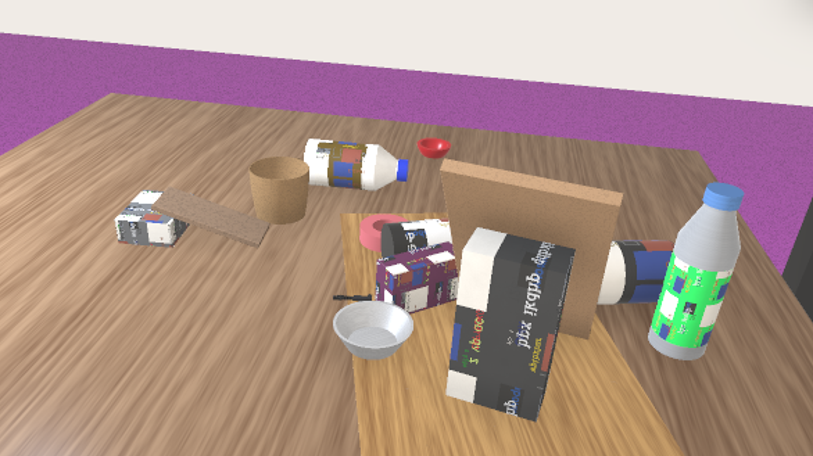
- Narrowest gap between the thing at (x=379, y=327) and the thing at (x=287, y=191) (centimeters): 21.6
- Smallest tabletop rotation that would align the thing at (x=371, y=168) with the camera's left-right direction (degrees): 6
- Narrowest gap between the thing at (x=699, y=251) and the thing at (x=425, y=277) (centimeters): 18.8
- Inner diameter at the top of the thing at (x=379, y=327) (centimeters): 6.9
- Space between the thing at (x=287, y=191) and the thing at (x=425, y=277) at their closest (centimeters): 19.5
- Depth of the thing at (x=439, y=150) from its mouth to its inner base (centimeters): 1.3
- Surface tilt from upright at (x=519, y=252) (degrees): 90
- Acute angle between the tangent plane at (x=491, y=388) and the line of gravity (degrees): 0
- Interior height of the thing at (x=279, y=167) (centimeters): 5.4
